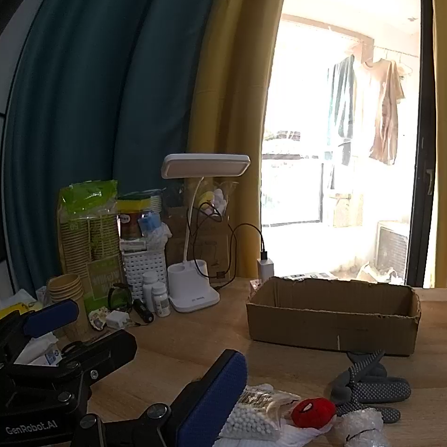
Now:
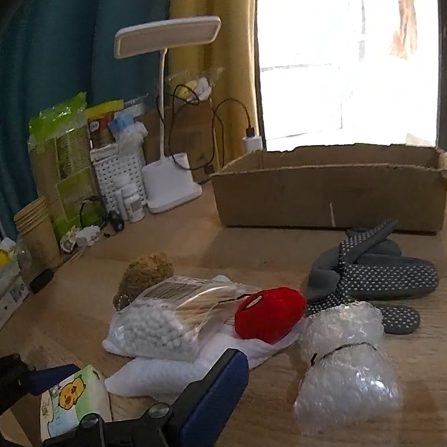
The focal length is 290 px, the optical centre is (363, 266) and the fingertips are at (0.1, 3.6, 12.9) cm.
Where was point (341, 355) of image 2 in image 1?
[364, 435]
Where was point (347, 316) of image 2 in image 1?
[364, 416]
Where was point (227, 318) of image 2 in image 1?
[284, 414]
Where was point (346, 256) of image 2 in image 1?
[354, 377]
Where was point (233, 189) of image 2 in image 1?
[264, 317]
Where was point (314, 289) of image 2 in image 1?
[337, 398]
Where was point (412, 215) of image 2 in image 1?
[394, 346]
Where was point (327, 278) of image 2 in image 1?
[345, 392]
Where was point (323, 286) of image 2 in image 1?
[343, 397]
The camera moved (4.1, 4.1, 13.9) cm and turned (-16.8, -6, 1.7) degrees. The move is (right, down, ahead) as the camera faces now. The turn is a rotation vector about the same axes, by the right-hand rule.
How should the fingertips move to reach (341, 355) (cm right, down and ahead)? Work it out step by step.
In image 1: (364, 435)
Lens distortion: significant, but it mostly cancels in the depth
With the camera's turn undone = (364, 435) rotated by (16.8, 6, -1.7) degrees = (396, 335)
Parallax in x = 396 − 341 = 55 px
Pixels from centre = 396 − 363 = 33 px
Depth = (focal length × move right − pixels from centre × move ahead) ÷ parallax = (290 × 4.1 − 33 × 13.9) ÷ 55 = (1189 − 458.7) ÷ 55 = 730.3 ÷ 55 = 13.3 cm
Right of the camera = (x − centre x) × depth ÷ focal length = (341 − 363) × 13.3 ÷ 290 = -1.0 cm
Down from the camera = (y − centre y) × depth ÷ focal length = (355 − 266) × 13.3 ÷ 290 = 4.1 cm
Offset = (right, down, depth) − fingertips = (-1.0, 4.1, 13.3) − (0.1, 3.6, 12.9) = (-1.1, 0.5, 0.4) cm
Is that point where the fingertips would close? yes
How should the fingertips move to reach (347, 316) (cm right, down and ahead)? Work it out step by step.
In image 1: (364, 416)
Lens distortion: significant, but it mostly cancels in the depth
With the camera's turn undone = (364, 416) rotated by (16.8, 6, -1.7) degrees = (396, 320)
Parallax in x = 396 − 347 = 49 px
Pixels from centre = 396 − 363 = 33 px
Depth = (focal length × move right − pixels from centre × move ahead) ÷ parallax = (290 × 4.1 − 33 × 13.9) ÷ 49 = (1189 − 458.7) ÷ 49 = 730.3 ÷ 49 = 14.9 cm
Right of the camera = (x − centre x) × depth ÷ focal length = (347 − 363) × 14.9 ÷ 290 = -0.8 cm
Down from the camera = (y − centre y) × depth ÷ focal length = (316 − 266) × 14.9 ÷ 290 = 2.6 cm
Offset = (right, down, depth) − fingertips = (-0.8, 2.6, 14.9) − (0.1, 3.6, 12.9) = (-0.9, -1.0, 2.0) cm
Is that point where the fingertips would close? no
